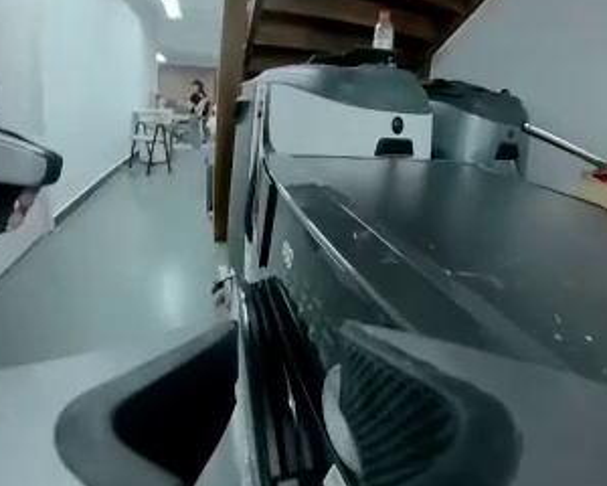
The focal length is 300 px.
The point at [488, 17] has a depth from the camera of 1.23 meters.
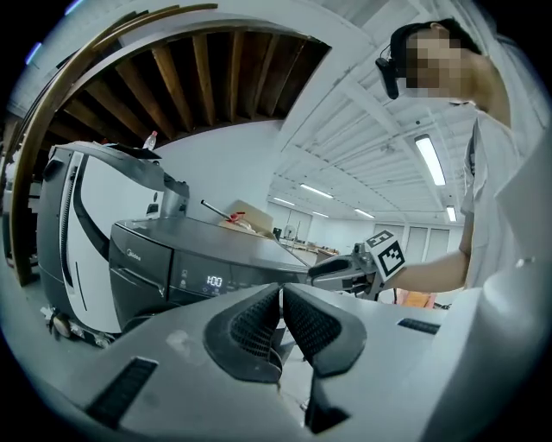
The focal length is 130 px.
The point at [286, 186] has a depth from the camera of 4.57 meters.
